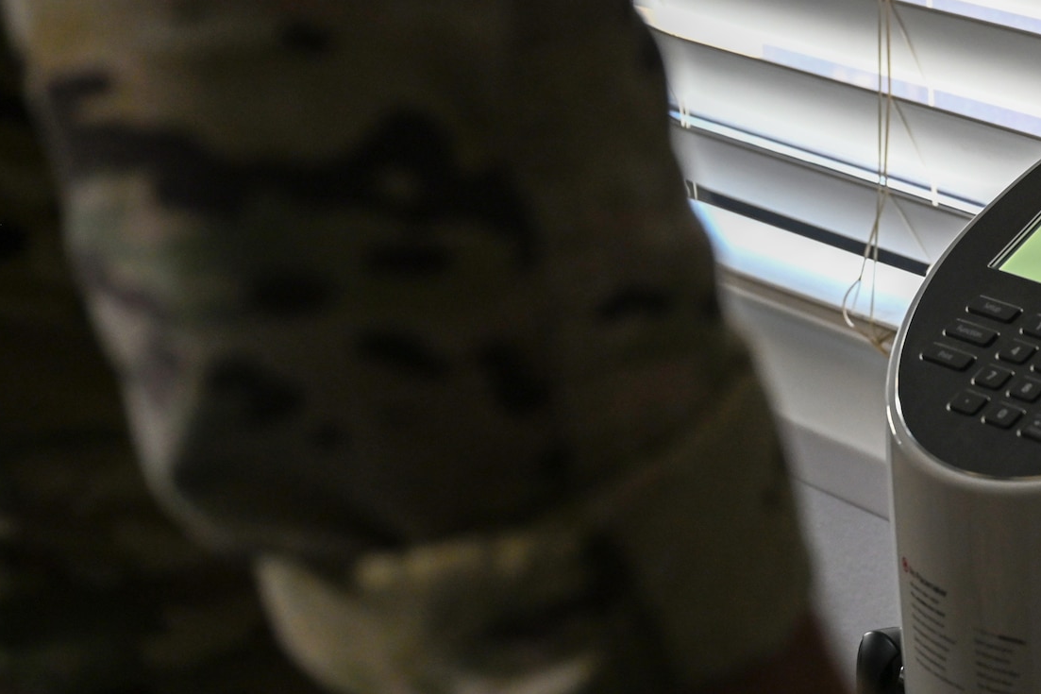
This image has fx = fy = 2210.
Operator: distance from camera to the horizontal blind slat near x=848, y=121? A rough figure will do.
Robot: 1.5 m
